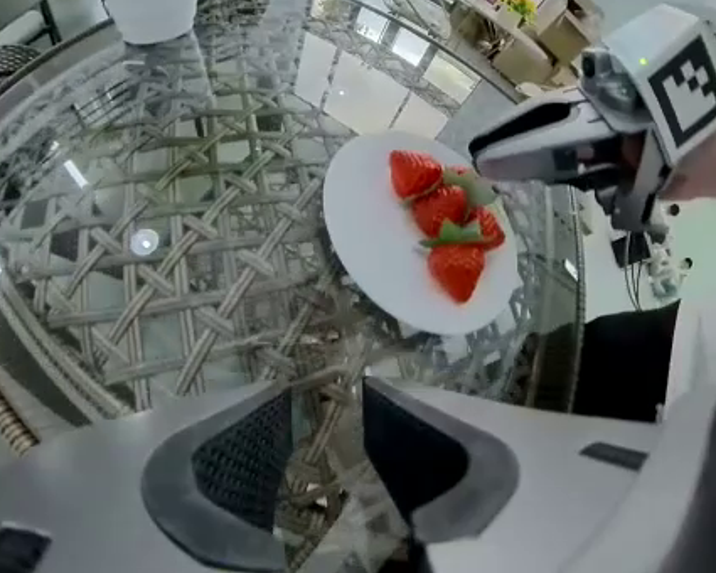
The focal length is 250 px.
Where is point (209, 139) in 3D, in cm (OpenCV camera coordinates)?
(-10.2, -10.2, 14.1)

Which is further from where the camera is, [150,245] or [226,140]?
[226,140]

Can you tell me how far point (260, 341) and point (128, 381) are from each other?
0.237 ft

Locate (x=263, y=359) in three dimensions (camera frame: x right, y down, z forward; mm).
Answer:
(-48, 39, 126)

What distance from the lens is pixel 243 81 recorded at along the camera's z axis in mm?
163

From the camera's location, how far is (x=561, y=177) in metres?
0.15

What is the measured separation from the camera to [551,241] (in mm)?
255

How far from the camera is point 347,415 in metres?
0.14

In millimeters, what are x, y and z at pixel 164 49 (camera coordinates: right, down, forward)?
(-179, -222, 138)

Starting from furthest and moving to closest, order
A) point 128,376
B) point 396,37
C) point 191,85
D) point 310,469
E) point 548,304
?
point 396,37
point 548,304
point 191,85
point 310,469
point 128,376

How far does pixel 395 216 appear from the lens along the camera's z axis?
15.0cm

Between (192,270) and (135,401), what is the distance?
7.5 centimetres

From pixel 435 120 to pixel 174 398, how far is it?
327mm

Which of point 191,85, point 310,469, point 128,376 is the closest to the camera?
point 128,376

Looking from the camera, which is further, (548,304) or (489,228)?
(548,304)

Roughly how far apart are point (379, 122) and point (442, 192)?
0.387ft

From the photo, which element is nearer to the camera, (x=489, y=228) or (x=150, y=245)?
(x=150, y=245)

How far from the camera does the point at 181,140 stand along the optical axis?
0.434 feet

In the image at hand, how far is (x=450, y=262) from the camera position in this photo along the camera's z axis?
0.14 m

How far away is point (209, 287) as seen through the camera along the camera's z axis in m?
0.12

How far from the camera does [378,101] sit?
21.6 centimetres

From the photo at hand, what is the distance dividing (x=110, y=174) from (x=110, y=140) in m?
0.03

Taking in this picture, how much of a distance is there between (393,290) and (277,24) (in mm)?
335
